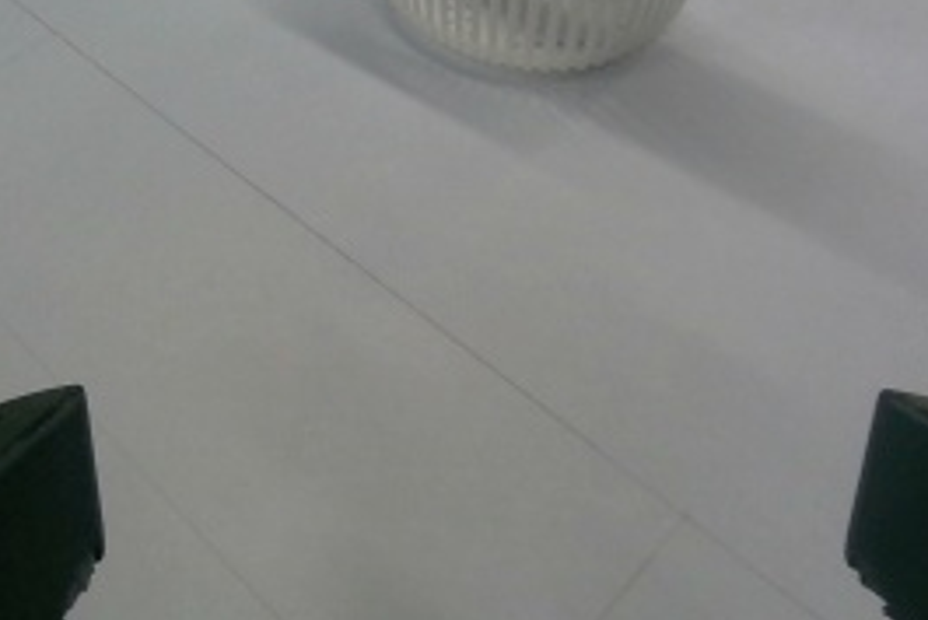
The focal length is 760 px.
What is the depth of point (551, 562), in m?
0.198
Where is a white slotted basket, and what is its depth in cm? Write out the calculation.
Position in the image: (530, 12)
Edge pixels: (400, 12), (677, 12)
Size in pixels = 677 - 400 = 277 px
Actual size ~ 10.0 cm
Distance = focal length * actual size / size in pixels = 760 * 10.0 / 277 = 27.4 cm
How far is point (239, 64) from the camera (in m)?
0.297
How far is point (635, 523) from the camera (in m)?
0.201
